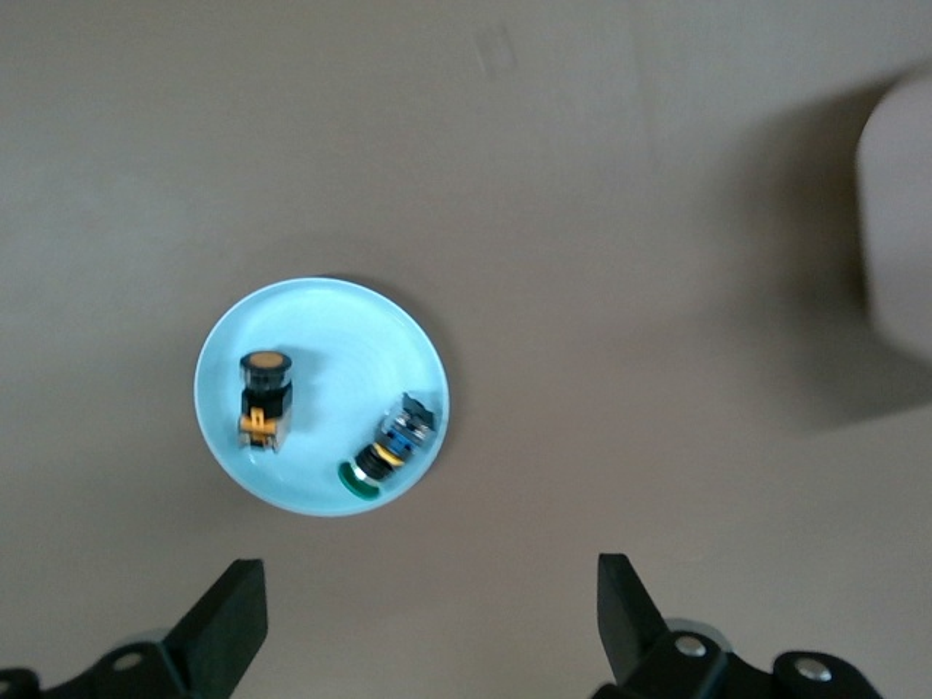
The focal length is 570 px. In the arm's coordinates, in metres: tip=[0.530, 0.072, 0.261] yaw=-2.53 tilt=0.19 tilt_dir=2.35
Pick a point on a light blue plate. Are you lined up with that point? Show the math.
Light blue plate: pixel (357, 350)
Going straight down, the gripper lands at: (444, 340)
Offset right in the picture ≈ -0.066 m
Offset up in the picture ≈ -0.005 m
Picture right, in the arm's axes = (cos(yaw), sin(yaw)) = (cos(-2.53), sin(-2.53)) = (-0.819, -0.574)
Picture up, in the arm's axes = (-sin(yaw), cos(yaw)) = (0.574, -0.819)
Move = offset right × picture right + offset up × picture up = -0.066 × (-0.819, -0.574) + (-0.005) × (0.574, -0.819) = (0.051, 0.042) m
Goal = tip + move = (0.530, 0.072) + (0.051, 0.042) = (0.581, 0.114) m
Distance to move = √(0.051² + 0.042²) = 0.066 m
Lined up (within 0.02 m)? 0.066 ≥ 0.02, so no
